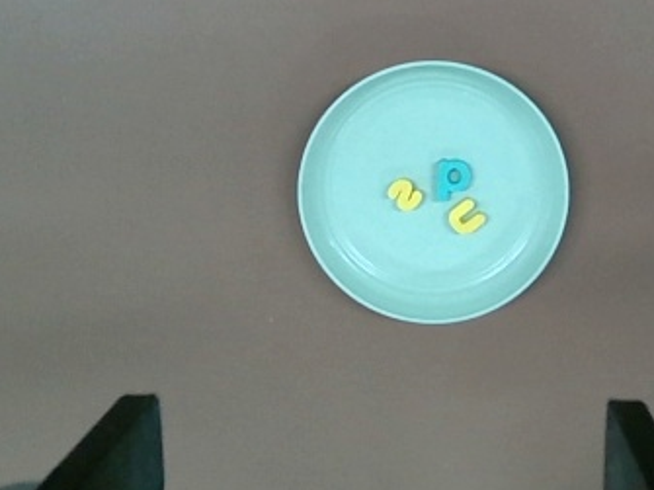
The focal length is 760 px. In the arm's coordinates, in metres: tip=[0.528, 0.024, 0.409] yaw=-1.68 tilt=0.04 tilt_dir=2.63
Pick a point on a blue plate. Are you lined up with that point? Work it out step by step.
Blue plate: pixel (442, 127)
Where the gripper would land: (429, 139)
Error right in the image: about 0.009 m
Error up in the image: about 0.008 m
Image right, in the arm's axes = (cos(yaw), sin(yaw)) = (cos(-1.68), sin(-1.68)) = (-0.109, -0.994)
Image up, in the arm's axes = (-sin(yaw), cos(yaw)) = (0.994, -0.109)
Move = error right * image right + error up * image up = 0.009 * (-0.109, -0.994) + 0.008 * (0.994, -0.109) = (0.007, -0.010) m
New position = tip + move = (0.528, 0.024) + (0.007, -0.010) = (0.535, 0.014) m
Distance to move = sqrt(0.007^2 + (-0.010)^2) = 0.012 m
Lined up (within 0.02 m)? 0.012 < 0.02, so yes
